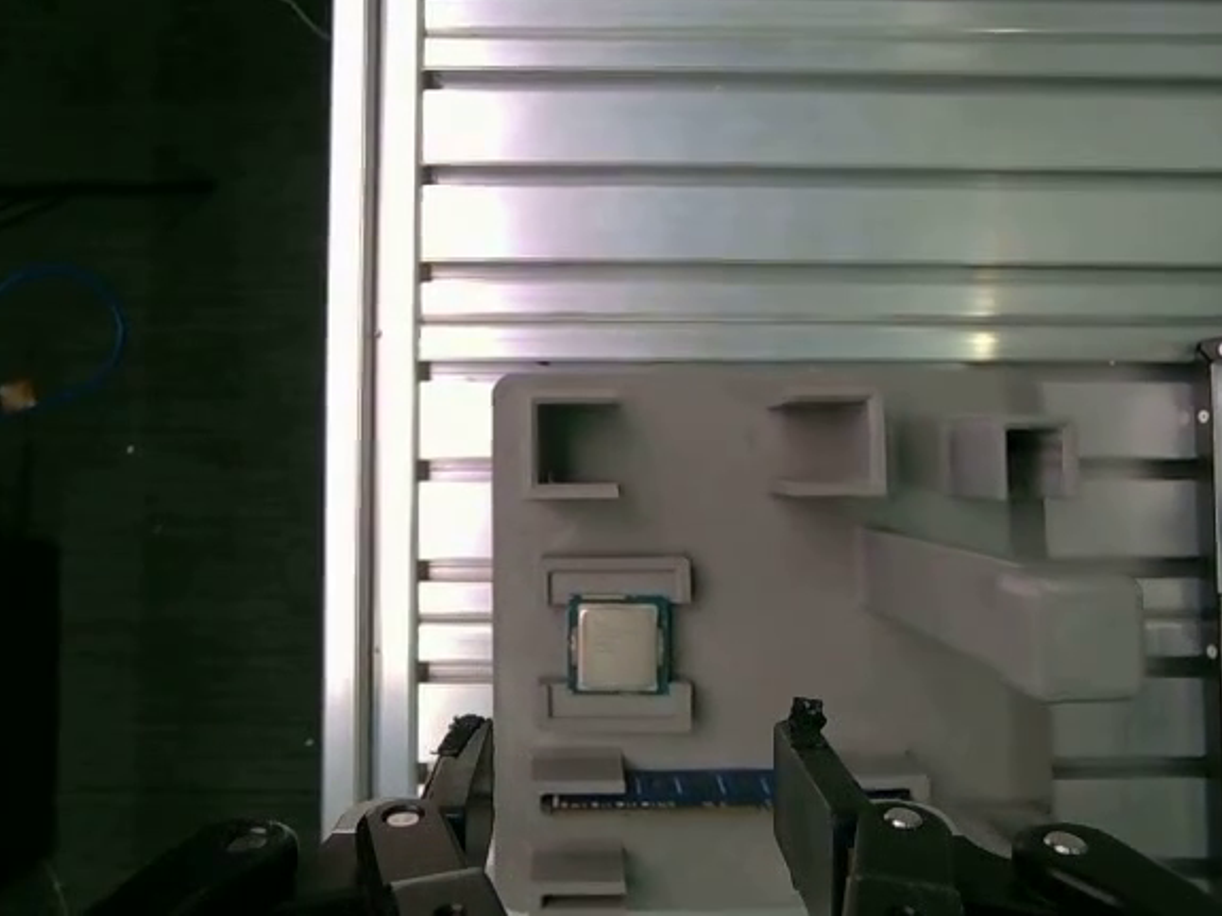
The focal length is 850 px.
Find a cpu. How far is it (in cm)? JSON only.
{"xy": [619, 645], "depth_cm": 31.4}
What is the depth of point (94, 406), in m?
1.196
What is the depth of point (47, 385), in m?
1.198
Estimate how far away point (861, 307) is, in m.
0.343
